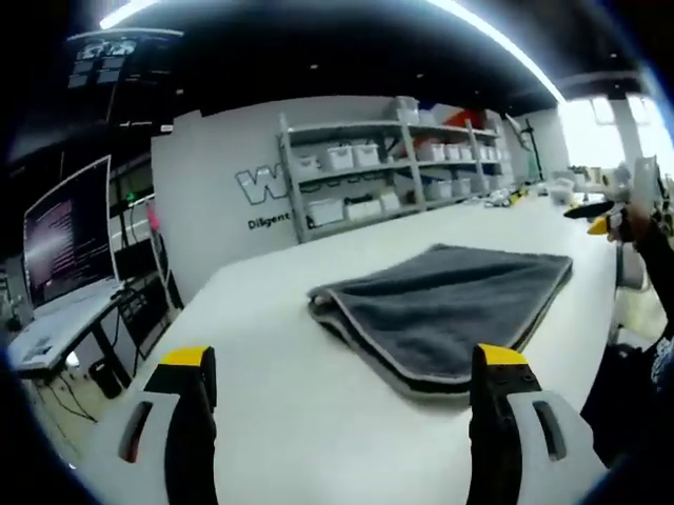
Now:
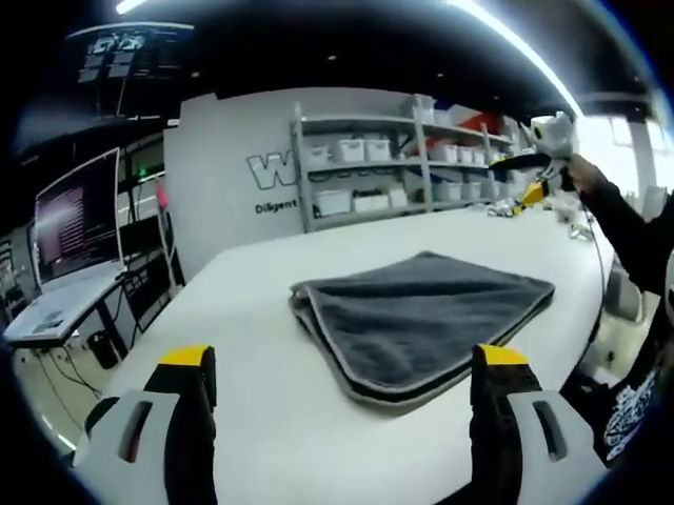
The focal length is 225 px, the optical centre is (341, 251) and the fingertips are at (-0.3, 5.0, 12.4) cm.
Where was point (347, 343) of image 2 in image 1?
[391, 341]
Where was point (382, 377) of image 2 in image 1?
[444, 369]
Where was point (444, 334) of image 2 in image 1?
[486, 317]
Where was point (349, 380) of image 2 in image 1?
[405, 378]
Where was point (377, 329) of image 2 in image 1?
[416, 323]
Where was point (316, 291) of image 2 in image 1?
[341, 294]
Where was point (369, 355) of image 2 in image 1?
[420, 349]
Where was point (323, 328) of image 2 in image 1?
[360, 330]
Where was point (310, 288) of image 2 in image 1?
[333, 291]
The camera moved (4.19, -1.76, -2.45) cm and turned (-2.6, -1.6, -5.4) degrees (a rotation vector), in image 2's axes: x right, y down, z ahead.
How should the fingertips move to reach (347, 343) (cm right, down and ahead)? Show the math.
In image 1: (391, 341)
Lens distortion: small
With the camera's turn undone = (391, 341) rotated by (2.6, 1.6, 5.4) degrees = (389, 334)
Parallax in x = 389 - 347 = 42 px
Pixels from centre = 389 - 341 = 48 px
Depth = (focal length × move right - pixels from centre × move ahead) / parallax = (225 × 4.19 - 48 × (-2.45)) / 42 = (942.75 - (-117.6)) / 42 = 1060.35 / 42 = 25.2 cm
Right of the camera ≈ 0.7 cm
Down from the camera ≈ 11.0 cm
From the fingertips = (right, down, depth) - fingertips = (0.7, 11.0, 25.2) - (-0.3, 5.0, 12.4) = (1.0, 6.0, 12.8) cm
Between the fingers? no
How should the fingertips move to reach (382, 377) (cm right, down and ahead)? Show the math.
In image 1: (444, 369)
Lens distortion: too large to triangulate
Depth ≈ 18.3 cm
Right of the camera ≈ 3.8 cm
Down from the camera ≈ 11.8 cm
From the fingertips = (right, down, depth) - fingertips = (3.8, 11.8, 18.3) - (-0.3, 5.0, 12.4) = (4.1, 6.8, 5.9) cm
Between the fingers? no
